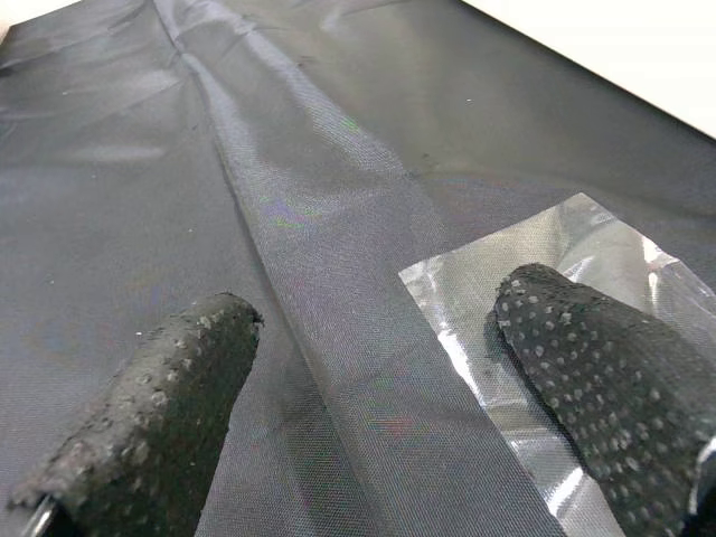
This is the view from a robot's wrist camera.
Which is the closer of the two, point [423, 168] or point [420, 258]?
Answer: point [420, 258]
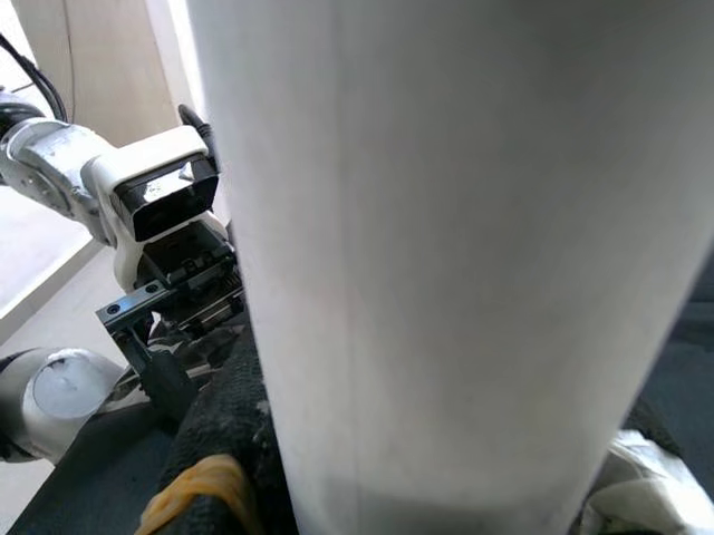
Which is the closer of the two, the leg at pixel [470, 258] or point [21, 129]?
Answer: the leg at pixel [470, 258]
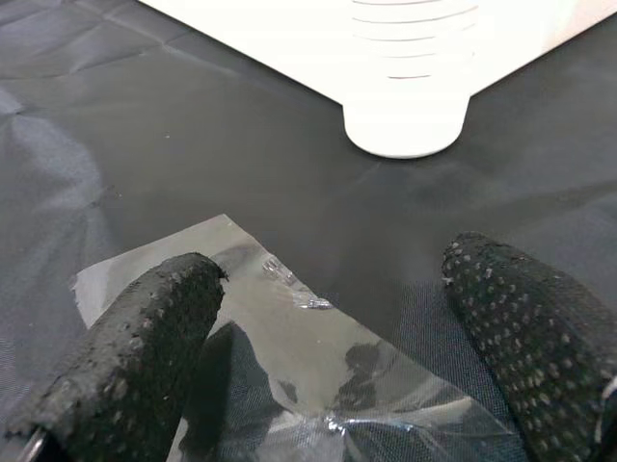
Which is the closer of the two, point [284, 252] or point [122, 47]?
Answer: point [284, 252]
